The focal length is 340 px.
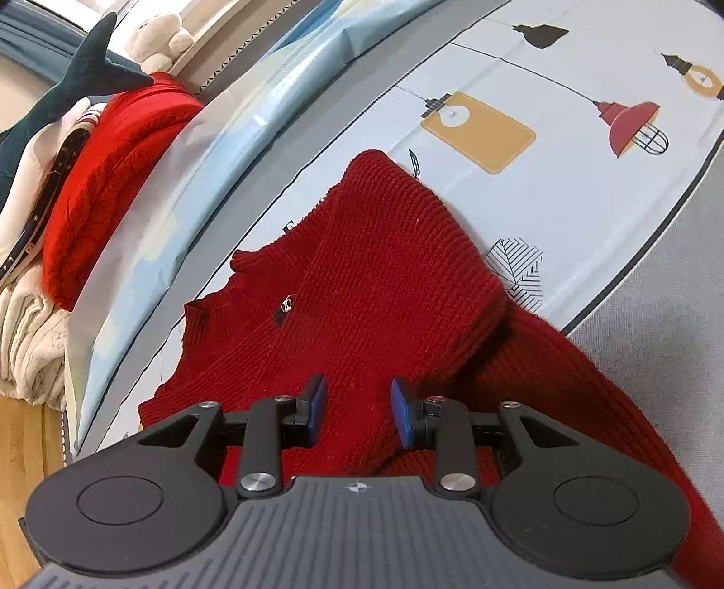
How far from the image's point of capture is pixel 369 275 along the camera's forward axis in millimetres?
238

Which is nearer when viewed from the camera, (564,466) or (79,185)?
(564,466)

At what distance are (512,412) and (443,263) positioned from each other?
126 mm

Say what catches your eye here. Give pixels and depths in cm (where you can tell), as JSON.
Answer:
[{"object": "small button", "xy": [286, 304], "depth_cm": 28.9}, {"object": "plush shark", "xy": [89, 82]}, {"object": "sweater", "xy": [363, 282], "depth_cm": 24.1}]

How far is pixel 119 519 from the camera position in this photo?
38 mm

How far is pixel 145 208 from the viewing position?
56.1 cm

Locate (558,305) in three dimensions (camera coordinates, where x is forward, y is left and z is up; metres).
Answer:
(0.191, -0.128, 0.000)

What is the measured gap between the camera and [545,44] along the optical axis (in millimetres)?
236

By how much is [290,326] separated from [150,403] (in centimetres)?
25.0

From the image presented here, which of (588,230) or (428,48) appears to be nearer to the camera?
(588,230)

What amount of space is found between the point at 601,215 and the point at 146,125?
0.68 m

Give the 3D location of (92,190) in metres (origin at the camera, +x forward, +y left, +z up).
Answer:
(0.467, 0.503, 0.217)

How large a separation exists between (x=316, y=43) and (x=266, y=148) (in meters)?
0.20

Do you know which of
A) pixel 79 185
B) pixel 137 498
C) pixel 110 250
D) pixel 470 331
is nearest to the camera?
pixel 137 498

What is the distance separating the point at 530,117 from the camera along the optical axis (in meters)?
0.23

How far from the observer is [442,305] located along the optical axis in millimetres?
190

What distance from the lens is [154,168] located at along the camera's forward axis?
52.0cm

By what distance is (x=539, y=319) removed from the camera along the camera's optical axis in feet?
0.59
